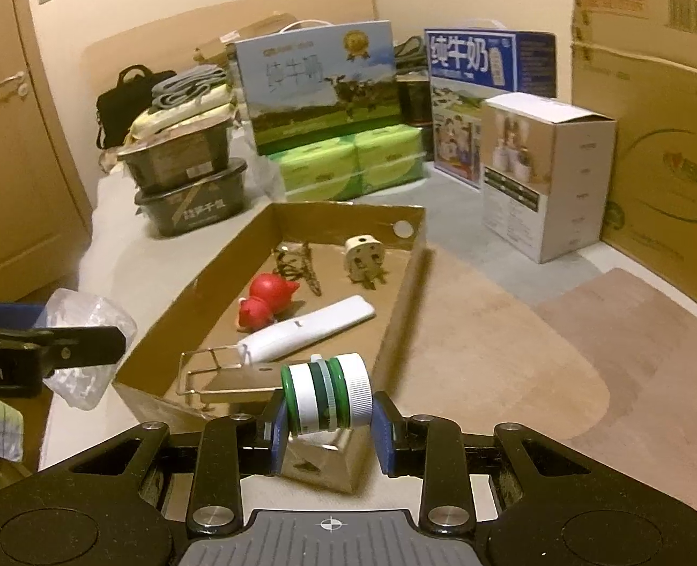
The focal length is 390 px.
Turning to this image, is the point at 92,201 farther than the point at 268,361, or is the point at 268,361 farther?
the point at 92,201

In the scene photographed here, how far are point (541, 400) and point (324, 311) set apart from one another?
231 mm

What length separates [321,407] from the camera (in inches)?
5.03

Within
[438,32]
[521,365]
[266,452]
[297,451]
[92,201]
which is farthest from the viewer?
[92,201]

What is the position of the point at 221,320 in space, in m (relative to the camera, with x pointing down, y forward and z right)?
(0.041, 0.438, -0.143)

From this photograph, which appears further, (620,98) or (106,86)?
(106,86)

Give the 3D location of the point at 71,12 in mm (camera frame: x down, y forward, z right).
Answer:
(-1140, 1069, -1103)

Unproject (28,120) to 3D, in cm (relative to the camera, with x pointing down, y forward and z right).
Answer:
(-71.7, 119.2, -132.7)

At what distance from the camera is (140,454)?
71mm

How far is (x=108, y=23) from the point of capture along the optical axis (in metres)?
1.174

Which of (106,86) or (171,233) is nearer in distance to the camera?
(171,233)

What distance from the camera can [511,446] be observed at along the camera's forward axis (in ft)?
0.257

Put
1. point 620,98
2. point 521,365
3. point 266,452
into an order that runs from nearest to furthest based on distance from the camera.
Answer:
point 266,452, point 521,365, point 620,98

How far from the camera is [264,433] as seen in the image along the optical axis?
0.096 meters

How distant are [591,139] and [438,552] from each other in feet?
1.614

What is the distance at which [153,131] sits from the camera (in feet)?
3.561

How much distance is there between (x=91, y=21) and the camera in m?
1.135

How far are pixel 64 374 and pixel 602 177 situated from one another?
1.878ft

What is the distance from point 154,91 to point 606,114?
1.266m

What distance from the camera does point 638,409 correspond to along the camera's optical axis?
278mm

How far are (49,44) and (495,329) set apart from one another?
1.854m

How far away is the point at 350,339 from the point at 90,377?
266 mm

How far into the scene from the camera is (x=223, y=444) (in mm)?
80
